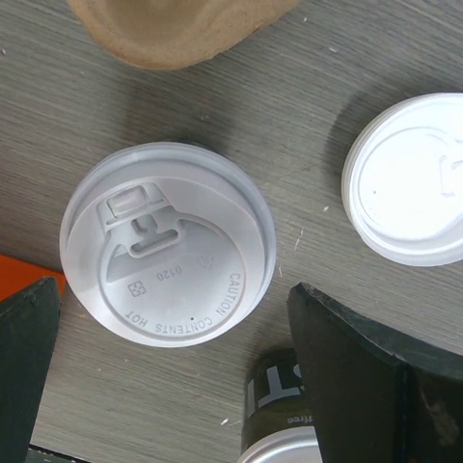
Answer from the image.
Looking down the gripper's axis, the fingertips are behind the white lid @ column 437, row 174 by 9 cm.
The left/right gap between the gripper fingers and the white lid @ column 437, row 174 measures 15 cm right.
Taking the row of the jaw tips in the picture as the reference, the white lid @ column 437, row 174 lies above it.
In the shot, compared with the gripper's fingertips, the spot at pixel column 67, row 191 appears higher.
